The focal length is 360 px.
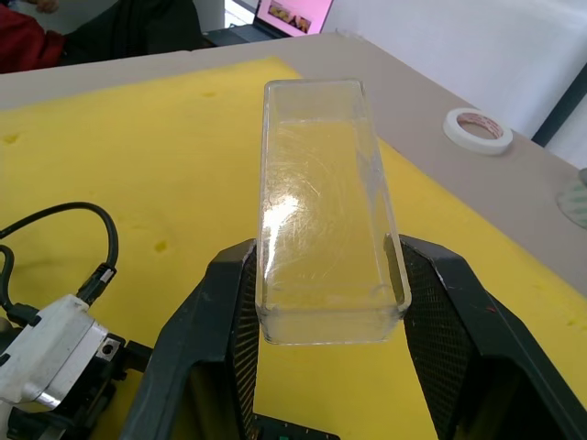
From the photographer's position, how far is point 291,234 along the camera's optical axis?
0.314 feet

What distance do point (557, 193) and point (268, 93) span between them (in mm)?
519

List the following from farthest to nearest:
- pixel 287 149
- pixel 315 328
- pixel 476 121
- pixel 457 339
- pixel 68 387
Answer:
pixel 476 121 > pixel 68 387 > pixel 287 149 > pixel 315 328 > pixel 457 339

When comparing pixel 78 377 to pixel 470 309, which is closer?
pixel 470 309

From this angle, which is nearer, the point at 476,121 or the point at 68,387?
the point at 68,387

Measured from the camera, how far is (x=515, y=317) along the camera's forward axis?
0.061 m

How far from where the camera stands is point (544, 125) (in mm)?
913

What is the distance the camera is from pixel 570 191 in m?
0.461

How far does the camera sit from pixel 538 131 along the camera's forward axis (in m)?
0.927

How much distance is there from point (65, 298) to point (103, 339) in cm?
2.7

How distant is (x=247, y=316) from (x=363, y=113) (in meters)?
0.082

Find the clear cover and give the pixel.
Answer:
[321, 203]

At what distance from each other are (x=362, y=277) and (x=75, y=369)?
0.146 metres

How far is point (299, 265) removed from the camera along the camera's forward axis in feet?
0.296

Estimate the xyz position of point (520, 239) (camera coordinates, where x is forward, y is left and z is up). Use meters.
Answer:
(0.408, -0.258, -0.023)

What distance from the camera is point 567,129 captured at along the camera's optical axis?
0.879 meters

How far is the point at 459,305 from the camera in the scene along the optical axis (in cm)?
6.3

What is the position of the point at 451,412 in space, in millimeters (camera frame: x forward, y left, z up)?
(64, -28, -34)
